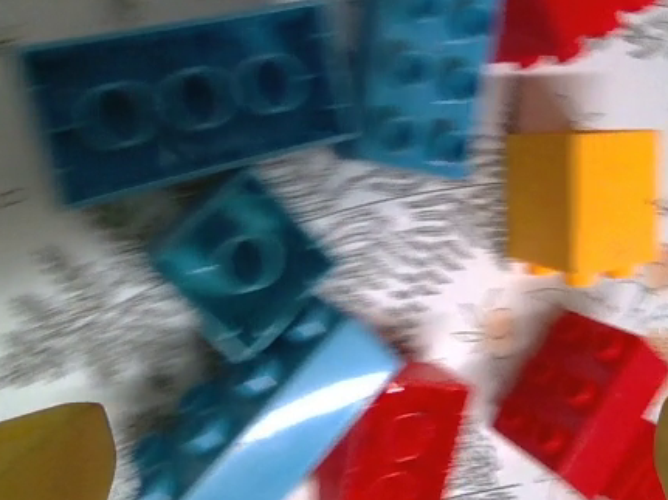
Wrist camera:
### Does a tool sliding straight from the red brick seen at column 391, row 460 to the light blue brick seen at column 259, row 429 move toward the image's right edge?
No.

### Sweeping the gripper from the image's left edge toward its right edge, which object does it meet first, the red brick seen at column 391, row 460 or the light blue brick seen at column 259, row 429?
The light blue brick.

